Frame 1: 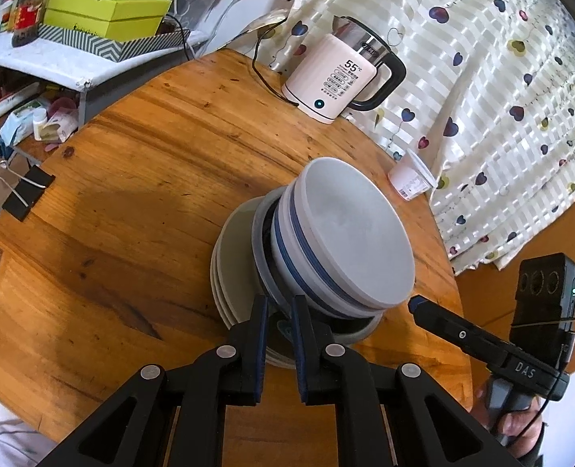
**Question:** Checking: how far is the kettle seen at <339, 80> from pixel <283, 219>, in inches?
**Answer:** 16.7 inches

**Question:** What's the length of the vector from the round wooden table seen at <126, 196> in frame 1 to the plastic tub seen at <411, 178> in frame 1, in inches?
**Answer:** 21.4 inches

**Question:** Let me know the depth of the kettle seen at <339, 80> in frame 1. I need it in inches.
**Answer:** 16.4 inches

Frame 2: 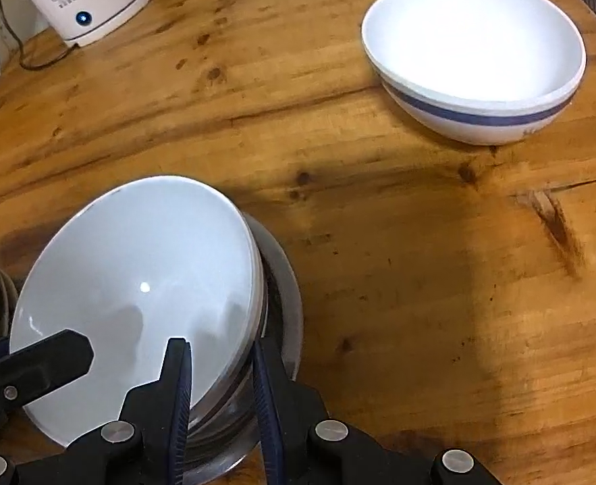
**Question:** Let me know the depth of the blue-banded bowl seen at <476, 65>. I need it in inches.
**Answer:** 7.8 inches

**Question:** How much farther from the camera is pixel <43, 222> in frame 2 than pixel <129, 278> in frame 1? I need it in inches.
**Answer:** 5.3 inches

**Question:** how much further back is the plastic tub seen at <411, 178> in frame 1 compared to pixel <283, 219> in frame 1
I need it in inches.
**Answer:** 14.6 inches

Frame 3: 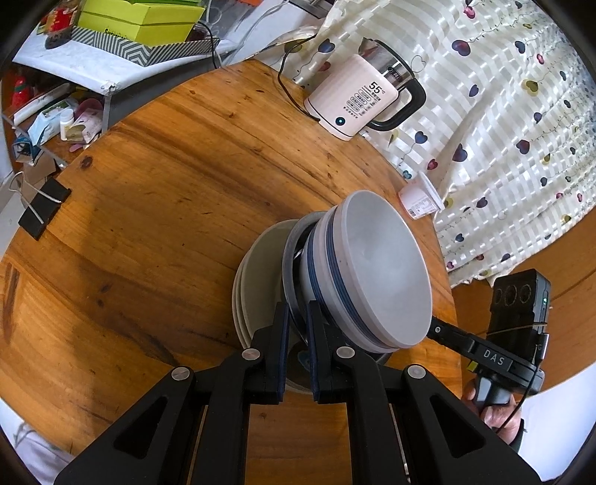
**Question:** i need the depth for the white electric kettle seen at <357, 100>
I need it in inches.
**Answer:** 15.0 inches

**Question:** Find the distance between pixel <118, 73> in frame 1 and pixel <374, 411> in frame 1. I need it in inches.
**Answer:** 18.2 inches

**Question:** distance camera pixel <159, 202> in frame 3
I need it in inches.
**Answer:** 6.3 inches

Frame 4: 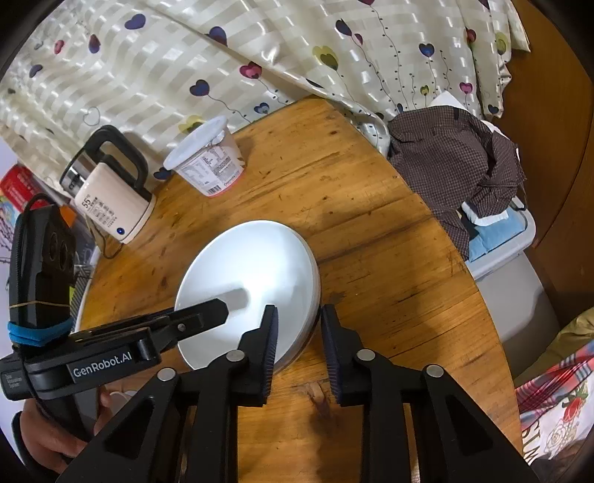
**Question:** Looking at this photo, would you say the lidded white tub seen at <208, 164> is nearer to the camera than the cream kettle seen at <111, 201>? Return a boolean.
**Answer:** True

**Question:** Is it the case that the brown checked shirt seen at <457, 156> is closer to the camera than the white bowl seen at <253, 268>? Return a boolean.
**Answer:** False

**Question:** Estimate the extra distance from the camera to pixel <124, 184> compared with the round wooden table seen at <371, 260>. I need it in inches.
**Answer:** 7.8 inches

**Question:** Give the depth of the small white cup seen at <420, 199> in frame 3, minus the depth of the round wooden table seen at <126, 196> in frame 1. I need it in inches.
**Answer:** 12.3 inches

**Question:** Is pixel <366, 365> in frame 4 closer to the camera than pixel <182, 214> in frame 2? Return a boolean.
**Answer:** True

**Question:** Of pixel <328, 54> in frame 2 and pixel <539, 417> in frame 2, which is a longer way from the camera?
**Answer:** Pixel <328, 54> in frame 2

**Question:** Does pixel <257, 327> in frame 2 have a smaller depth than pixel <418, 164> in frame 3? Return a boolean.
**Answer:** True

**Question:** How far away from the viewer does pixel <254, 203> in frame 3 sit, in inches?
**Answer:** 8.9 inches

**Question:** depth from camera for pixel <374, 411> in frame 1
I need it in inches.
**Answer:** 1.9 inches

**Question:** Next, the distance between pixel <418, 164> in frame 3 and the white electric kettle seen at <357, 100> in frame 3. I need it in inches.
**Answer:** 17.1 inches

